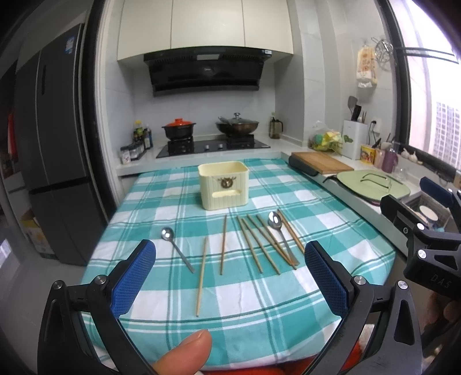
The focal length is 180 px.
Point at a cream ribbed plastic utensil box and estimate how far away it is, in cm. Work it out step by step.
Pixel: (223, 181)
Edge pixels: (200, 187), (248, 182)
Apparent size = sqrt((248 - 200)^2 + (187 - 182)^2) = 48 px
Real size ≈ 15.2 cm
Depth = focal length * real size / apparent size = 180 * 15.2 / 48 = 57.0 cm
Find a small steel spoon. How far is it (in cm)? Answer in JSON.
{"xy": [167, 232], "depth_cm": 45.4}
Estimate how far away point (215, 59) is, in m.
1.030
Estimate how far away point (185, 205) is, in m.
0.613
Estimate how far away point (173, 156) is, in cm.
101.4
